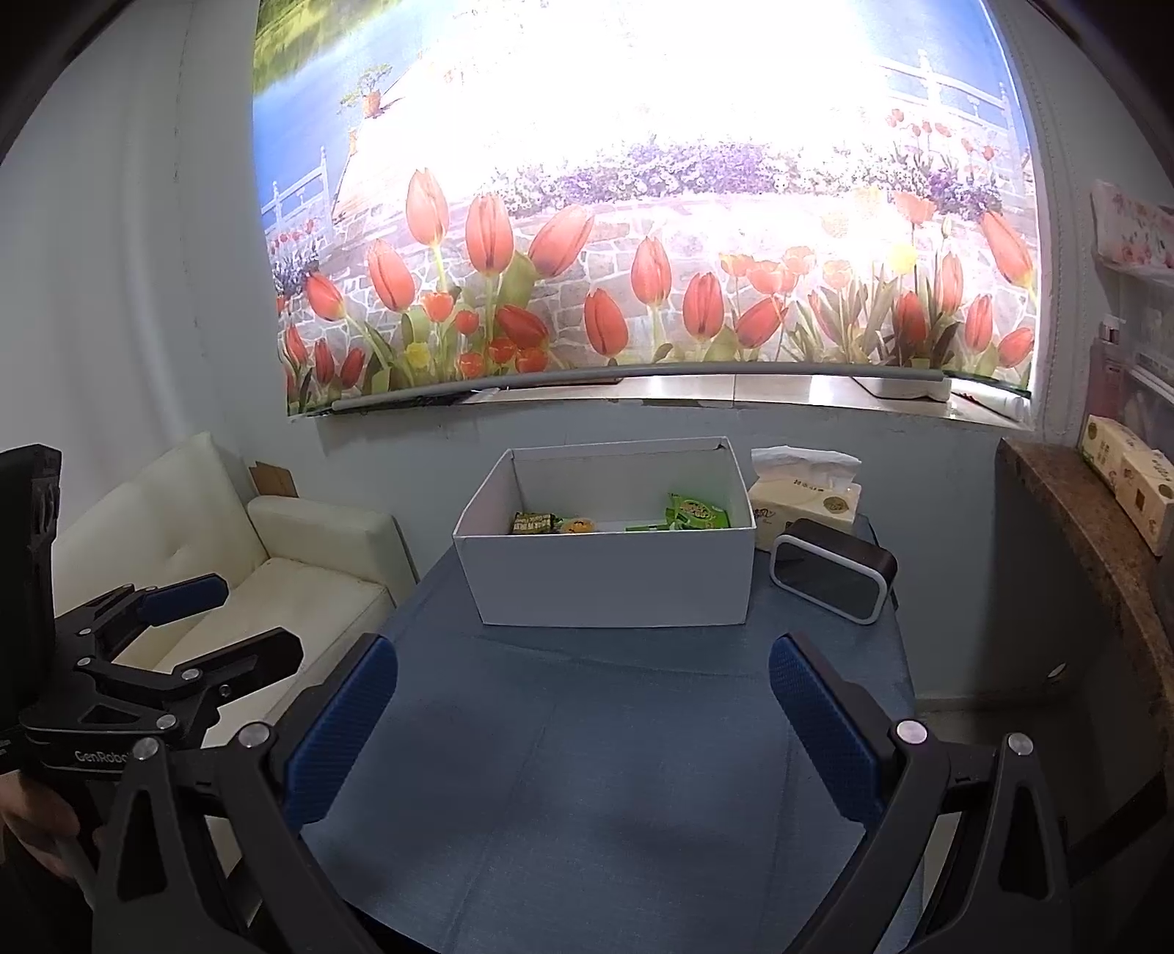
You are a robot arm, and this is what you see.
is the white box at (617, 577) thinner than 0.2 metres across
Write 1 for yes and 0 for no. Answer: 0
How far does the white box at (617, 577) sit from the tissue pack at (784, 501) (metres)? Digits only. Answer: 0.218
